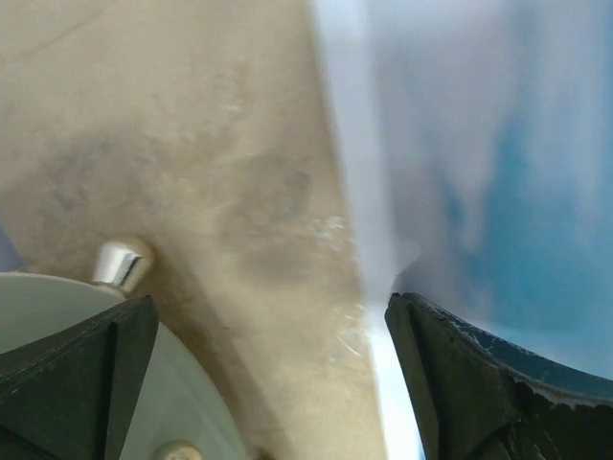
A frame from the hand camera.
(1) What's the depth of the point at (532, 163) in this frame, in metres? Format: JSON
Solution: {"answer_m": 0.12}
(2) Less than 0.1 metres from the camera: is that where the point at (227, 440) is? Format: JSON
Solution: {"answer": false}
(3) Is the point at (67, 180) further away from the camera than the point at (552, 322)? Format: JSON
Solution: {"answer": true}
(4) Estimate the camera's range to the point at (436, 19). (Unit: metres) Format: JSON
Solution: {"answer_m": 0.11}
